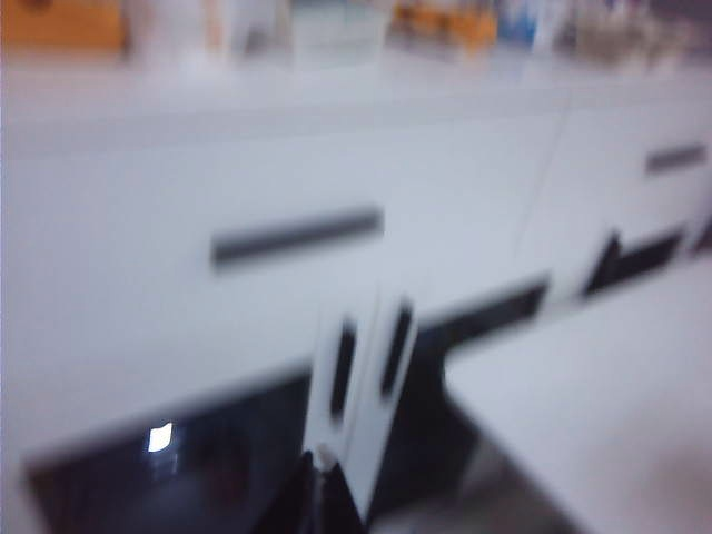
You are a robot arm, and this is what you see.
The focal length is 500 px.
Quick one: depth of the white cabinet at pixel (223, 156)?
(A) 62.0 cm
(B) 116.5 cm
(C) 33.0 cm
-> C
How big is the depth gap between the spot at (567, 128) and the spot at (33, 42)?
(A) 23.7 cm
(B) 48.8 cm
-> A
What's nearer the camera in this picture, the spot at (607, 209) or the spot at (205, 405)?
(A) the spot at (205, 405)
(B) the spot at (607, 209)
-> A
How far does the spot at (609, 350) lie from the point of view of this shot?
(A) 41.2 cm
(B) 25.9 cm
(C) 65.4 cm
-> C
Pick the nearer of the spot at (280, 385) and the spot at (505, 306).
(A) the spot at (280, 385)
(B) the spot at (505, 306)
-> A
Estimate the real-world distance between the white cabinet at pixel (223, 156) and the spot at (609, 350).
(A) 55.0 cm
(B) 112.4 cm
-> A
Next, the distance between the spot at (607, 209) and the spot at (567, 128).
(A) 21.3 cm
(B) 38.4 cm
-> A
